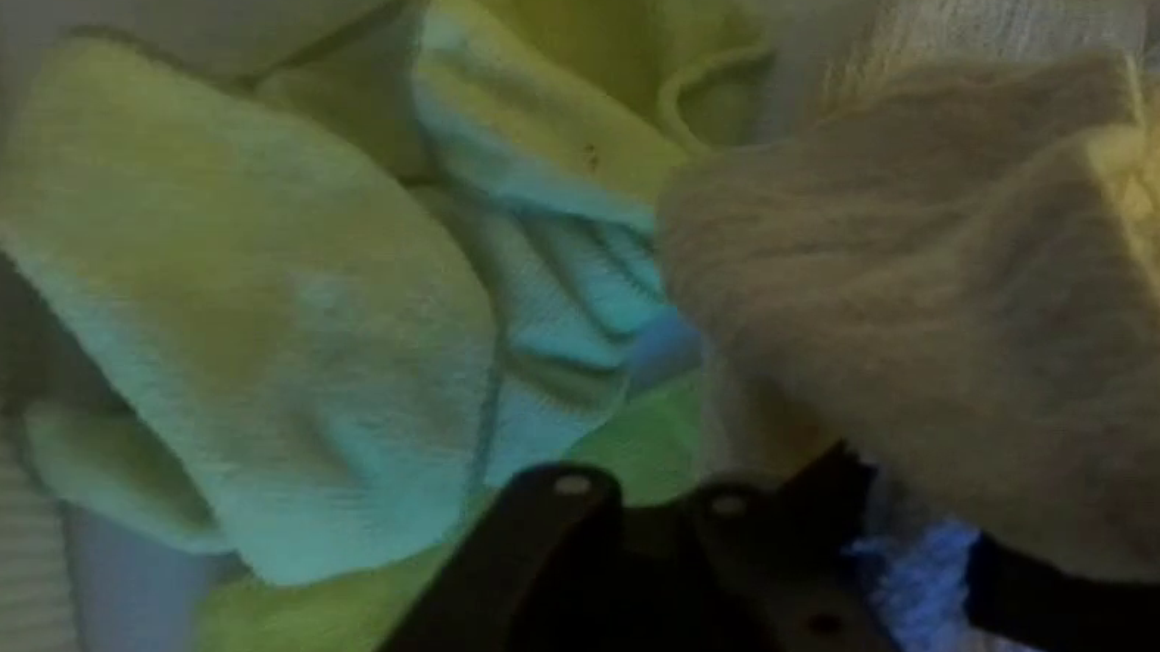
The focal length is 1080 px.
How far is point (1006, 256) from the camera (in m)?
0.12
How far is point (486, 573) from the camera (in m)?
0.11
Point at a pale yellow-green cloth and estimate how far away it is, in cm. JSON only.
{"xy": [330, 249], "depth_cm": 26.2}
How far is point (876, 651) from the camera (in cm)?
9.2
